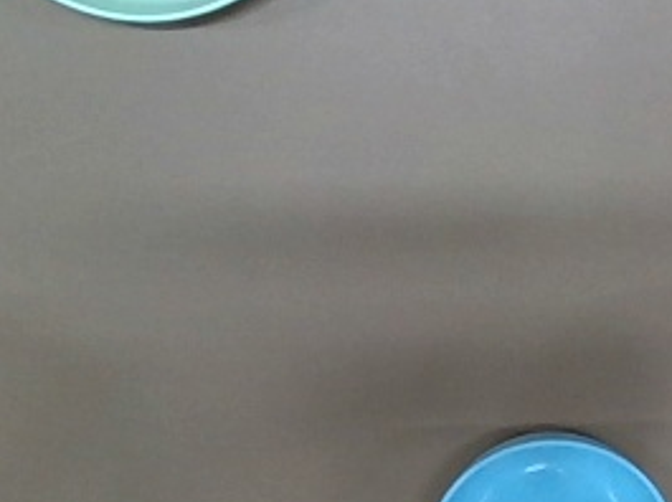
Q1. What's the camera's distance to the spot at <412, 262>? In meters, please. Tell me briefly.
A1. The estimated depth of the spot at <412, 262> from the camera is 0.550 meters.

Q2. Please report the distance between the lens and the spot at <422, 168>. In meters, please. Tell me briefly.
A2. From where the picture was taken, the spot at <422, 168> is about 0.537 meters away.

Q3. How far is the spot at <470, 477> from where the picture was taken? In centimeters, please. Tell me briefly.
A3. From where the picture was taken, the spot at <470, 477> is about 54.2 centimeters away.

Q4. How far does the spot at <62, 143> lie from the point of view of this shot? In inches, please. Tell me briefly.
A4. Measured from the camera, the spot at <62, 143> is 22.2 inches away.

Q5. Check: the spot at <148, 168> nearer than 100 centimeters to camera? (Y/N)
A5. Y

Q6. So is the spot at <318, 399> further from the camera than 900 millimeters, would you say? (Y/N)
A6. N

